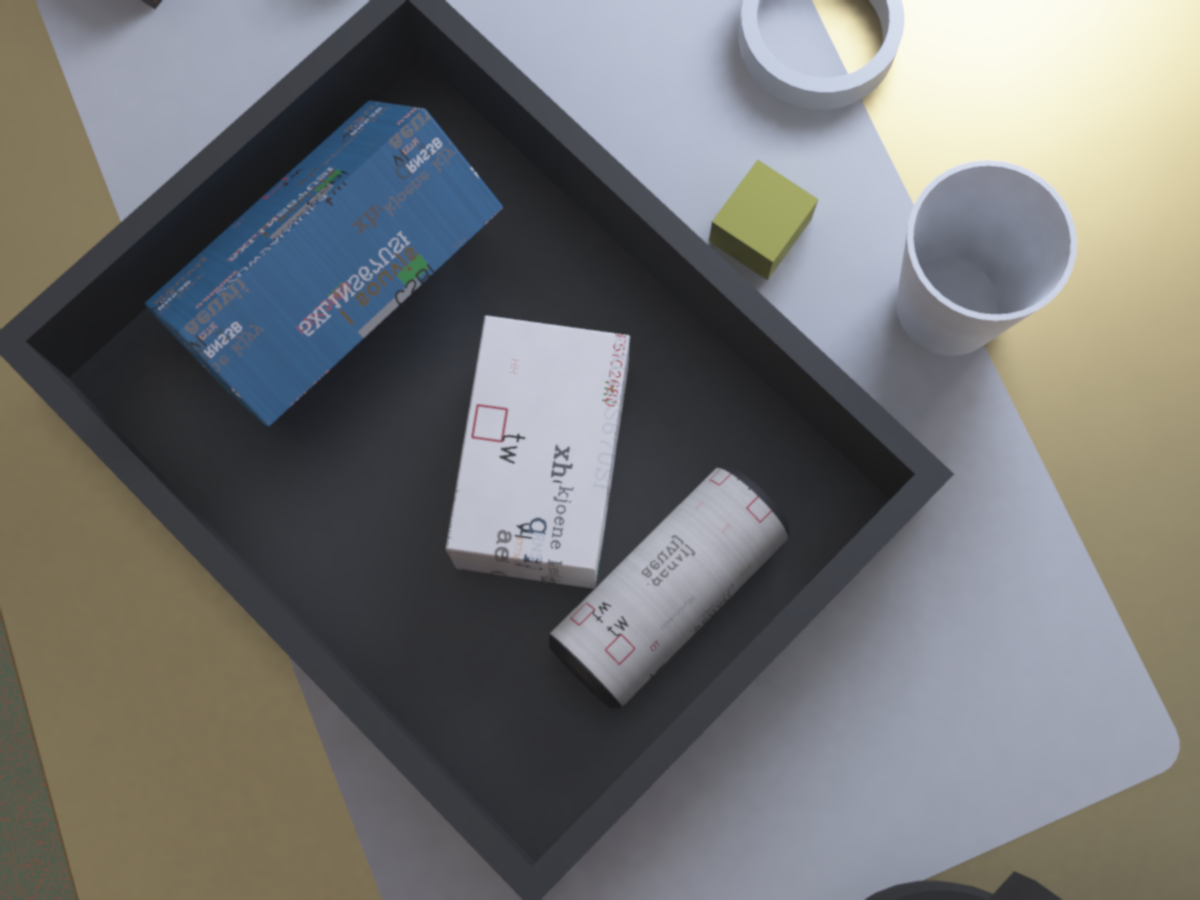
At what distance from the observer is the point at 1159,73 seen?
0.98 m

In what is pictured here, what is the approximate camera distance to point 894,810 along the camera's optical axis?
2.911ft

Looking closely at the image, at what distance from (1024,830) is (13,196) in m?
0.66

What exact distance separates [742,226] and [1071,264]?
0.18m

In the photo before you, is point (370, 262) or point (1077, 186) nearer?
point (370, 262)

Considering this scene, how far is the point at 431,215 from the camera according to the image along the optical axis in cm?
86.4

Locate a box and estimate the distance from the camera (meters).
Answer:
(539, 452), 0.862 meters

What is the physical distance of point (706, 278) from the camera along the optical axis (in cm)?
87.4

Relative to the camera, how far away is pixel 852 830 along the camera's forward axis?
885 mm

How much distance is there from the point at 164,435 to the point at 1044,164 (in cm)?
52.2

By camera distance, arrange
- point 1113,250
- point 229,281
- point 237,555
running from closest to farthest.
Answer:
point 229,281, point 237,555, point 1113,250

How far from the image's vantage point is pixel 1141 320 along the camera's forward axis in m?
0.95

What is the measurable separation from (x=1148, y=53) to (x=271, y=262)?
525 millimetres

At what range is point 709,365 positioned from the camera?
3.080 ft

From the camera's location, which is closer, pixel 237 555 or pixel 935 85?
pixel 237 555

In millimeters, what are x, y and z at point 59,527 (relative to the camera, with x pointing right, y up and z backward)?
(-296, -42, -923)

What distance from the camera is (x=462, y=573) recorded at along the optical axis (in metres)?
0.91

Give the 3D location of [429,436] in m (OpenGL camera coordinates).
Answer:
(-0.094, 0.007, -0.930)
